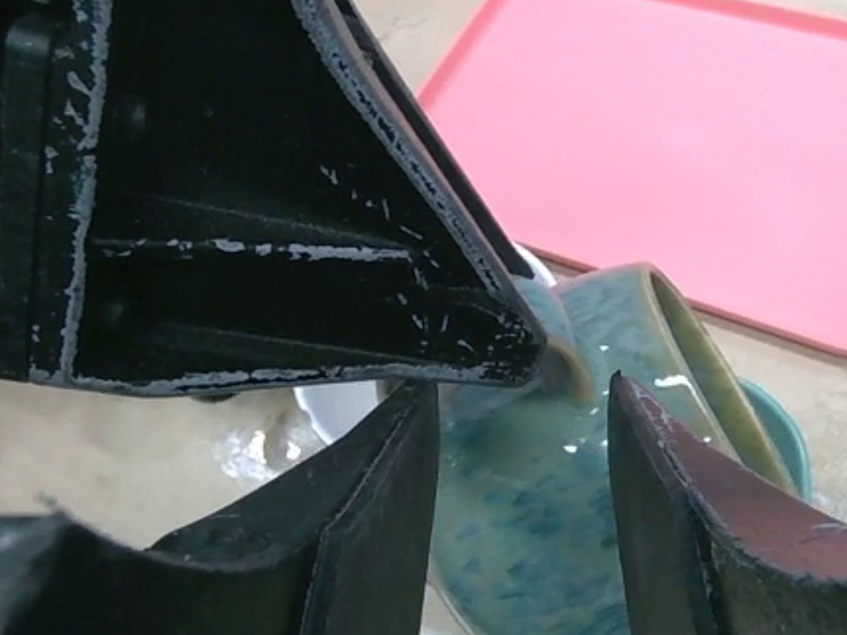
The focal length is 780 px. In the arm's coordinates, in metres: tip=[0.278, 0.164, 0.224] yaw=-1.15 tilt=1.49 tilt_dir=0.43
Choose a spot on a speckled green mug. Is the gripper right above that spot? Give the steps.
Speckled green mug: at (525, 559)
Going straight down, the gripper lands at: (523, 393)
Error right in the image ≈ -0.004 m
Error up in the image ≈ -0.023 m
Image right, in the arm's axes = (cos(yaw), sin(yaw)) = (cos(-1.15), sin(-1.15)) = (0.408, -0.913)
Image up, in the arm's axes = (-sin(yaw), cos(yaw)) = (0.913, 0.408)
Move = error right × image right + error up × image up = -0.004 × (0.408, -0.913) + (-0.023) × (0.913, 0.408) = (-0.023, -0.006) m
New position = tip + move = (0.278, 0.164) + (-0.023, -0.006) = (0.255, 0.158) m
Distance to move = √((-0.023)² + (-0.006)²) = 0.024 m
Lined up (within 0.02 m)? 0.024 ≥ 0.02, so no
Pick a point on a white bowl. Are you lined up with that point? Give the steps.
White bowl: at (333, 405)
Going straight down, the gripper lands at: (523, 393)
Error right in the image ≈ -0.092 m
Error up in the image ≈ 0.066 m
Image right, in the arm's axes = (cos(yaw), sin(yaw)) = (cos(-1.15), sin(-1.15)) = (0.408, -0.913)
Image up, in the arm's axes = (-sin(yaw), cos(yaw)) = (0.913, 0.408)
Move = error right × image right + error up × image up = -0.092 × (0.408, -0.913) + 0.066 × (0.913, 0.408) = (0.023, 0.111) m
New position = tip + move = (0.278, 0.164) + (0.023, 0.111) = (0.301, 0.275) m
Distance to move = √(0.023² + 0.111²) = 0.113 m
Lined up (within 0.02 m)? 0.113 ≥ 0.02, so no
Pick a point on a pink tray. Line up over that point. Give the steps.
Pink tray: at (771, 152)
Going straight down, the gripper lands at: (523, 393)
Error right in the image ≈ 0.111 m
Error up in the image ≈ 0.245 m
Image right, in the arm's axes = (cos(yaw), sin(yaw)) = (cos(-1.15), sin(-1.15)) = (0.408, -0.913)
Image up, in the arm's axes = (-sin(yaw), cos(yaw)) = (0.913, 0.408)
Move = error right × image right + error up × image up = 0.111 × (0.408, -0.913) + 0.245 × (0.913, 0.408) = (0.269, -0.001) m
New position = tip + move = (0.278, 0.164) + (0.269, -0.001) = (0.547, 0.163) m
Distance to move = √(0.269² + (-0.001)²) = 0.269 m
Already lined up (within 0.02 m)? 0.269 ≥ 0.02, so no
